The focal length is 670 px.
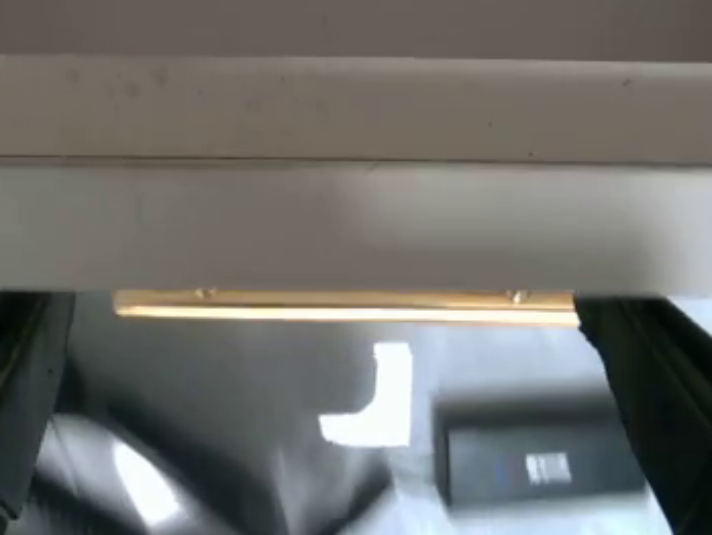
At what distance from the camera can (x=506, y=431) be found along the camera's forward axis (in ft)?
1.871

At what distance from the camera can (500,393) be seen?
0.554 m

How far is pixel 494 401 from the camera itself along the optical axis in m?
0.557

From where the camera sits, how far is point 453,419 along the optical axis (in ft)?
1.843

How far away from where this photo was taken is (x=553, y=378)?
1.812 ft
